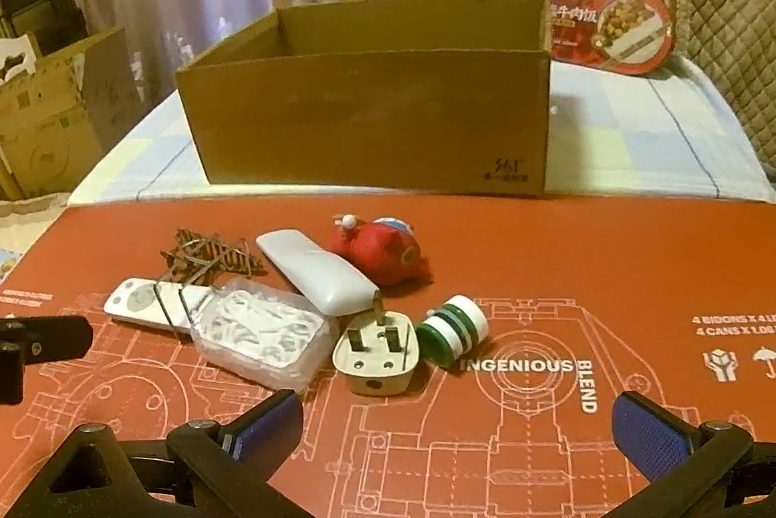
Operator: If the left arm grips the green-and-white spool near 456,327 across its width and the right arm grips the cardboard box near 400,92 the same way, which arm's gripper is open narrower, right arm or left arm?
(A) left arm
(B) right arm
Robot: (A)
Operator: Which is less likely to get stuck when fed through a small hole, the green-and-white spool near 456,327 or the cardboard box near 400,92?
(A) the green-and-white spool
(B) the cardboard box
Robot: (A)
